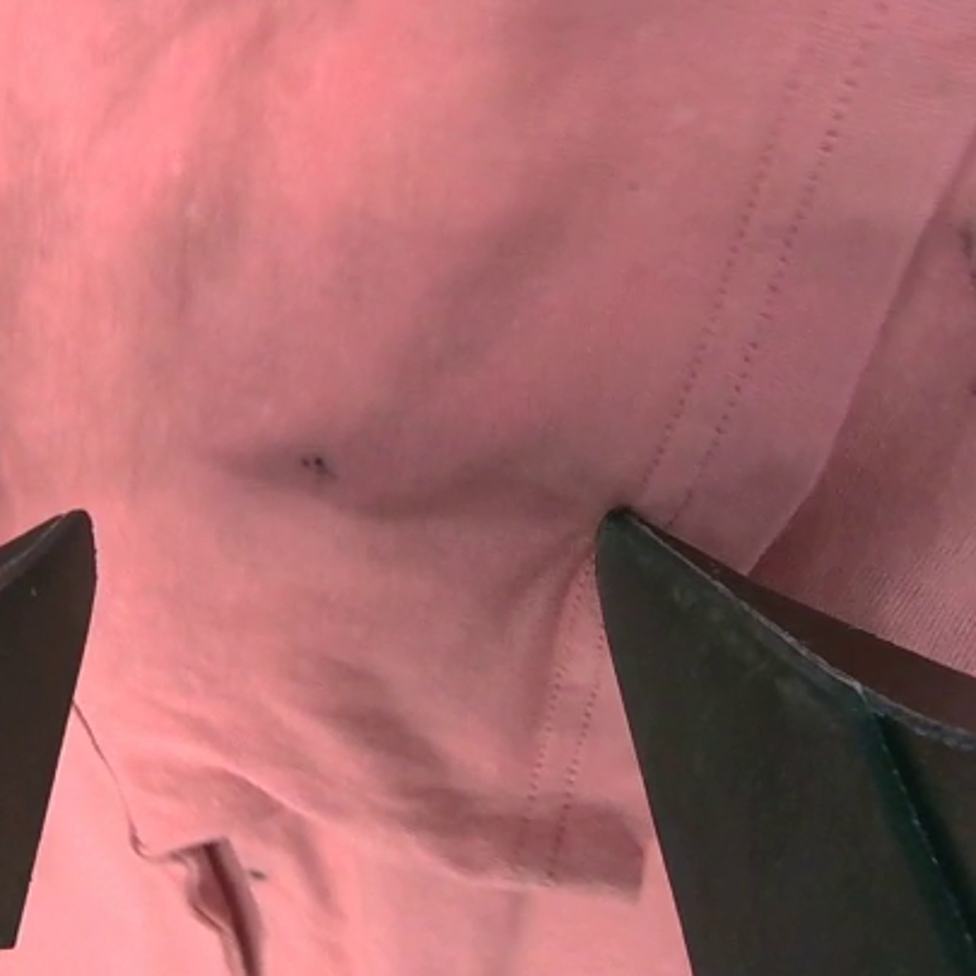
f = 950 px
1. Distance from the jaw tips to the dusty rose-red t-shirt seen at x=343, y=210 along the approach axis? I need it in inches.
Counting only the direction the gripper points, the dusty rose-red t-shirt seen at x=343, y=210 is ahead of the jaw tips by 1.1 inches.
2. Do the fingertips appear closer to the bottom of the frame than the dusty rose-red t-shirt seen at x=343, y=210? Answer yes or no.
Yes.
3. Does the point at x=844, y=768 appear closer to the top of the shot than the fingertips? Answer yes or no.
No.
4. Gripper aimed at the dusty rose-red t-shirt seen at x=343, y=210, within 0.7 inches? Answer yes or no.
No
